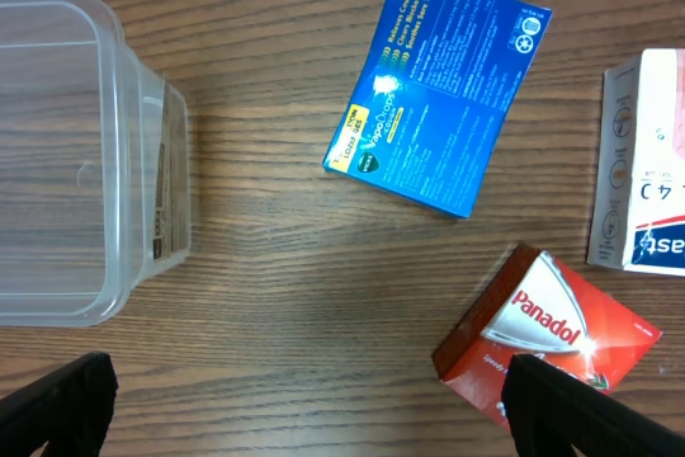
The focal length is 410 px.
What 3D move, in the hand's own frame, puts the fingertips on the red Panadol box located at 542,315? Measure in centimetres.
12.2 centimetres right, 5.7 centimetres down, 10.1 centimetres forward
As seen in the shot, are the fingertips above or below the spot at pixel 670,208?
below
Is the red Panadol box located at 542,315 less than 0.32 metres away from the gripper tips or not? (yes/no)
yes
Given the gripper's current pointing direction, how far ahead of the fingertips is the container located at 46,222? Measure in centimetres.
17.7 centimetres
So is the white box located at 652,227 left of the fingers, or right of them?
right
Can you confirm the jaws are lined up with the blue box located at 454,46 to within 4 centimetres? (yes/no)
no
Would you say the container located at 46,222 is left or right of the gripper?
left
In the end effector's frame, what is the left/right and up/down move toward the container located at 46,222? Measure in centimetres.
17.3 centimetres left, 4.0 centimetres down
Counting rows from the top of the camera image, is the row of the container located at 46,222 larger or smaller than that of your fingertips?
smaller
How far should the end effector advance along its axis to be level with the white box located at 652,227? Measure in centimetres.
10.6 centimetres
